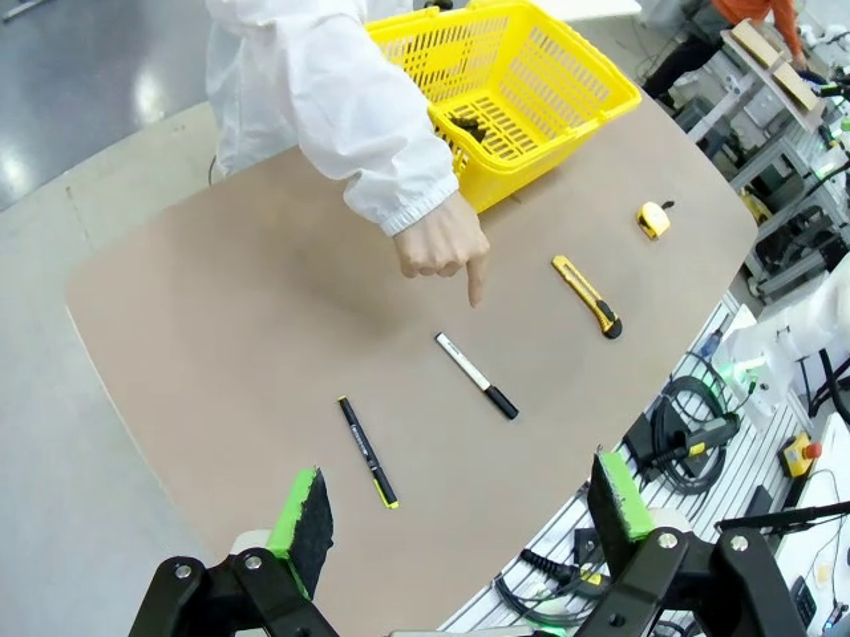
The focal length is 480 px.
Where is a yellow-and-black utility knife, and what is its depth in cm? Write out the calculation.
Location: (587, 293)
Edges: (559, 255), (618, 336)
Apparent size = √((618 - 559)² + (336 - 255)²) = 100 px
Real size ≈ 14.5 cm
Depth = focal length · real size / apparent size = 480 · 14.5 / 100 = 69.6 cm
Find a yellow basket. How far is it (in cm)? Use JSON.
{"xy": [513, 86], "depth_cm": 73.2}
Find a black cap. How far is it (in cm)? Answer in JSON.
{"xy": [501, 402], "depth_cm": 56.4}
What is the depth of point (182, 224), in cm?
54.2
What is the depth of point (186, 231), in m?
0.540
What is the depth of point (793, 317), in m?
0.754
